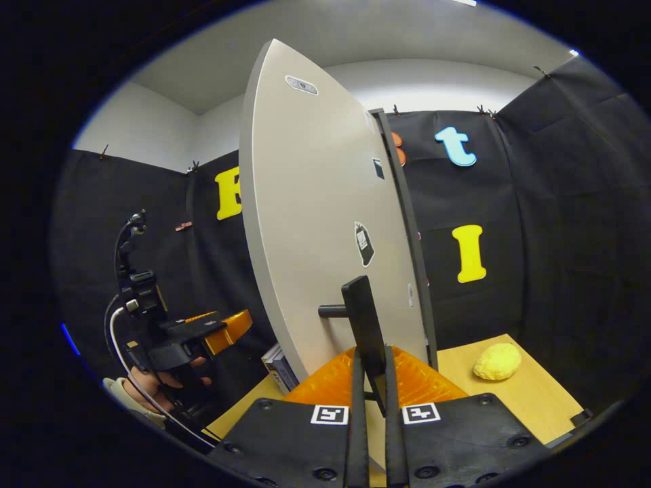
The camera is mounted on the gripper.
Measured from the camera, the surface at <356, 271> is 21 centimetres away.
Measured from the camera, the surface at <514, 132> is 58 centimetres away.
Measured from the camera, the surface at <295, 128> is 17 centimetres away.
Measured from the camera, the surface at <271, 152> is 14 centimetres away.
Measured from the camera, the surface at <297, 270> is 15 centimetres away.
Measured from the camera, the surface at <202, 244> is 96 centimetres away.
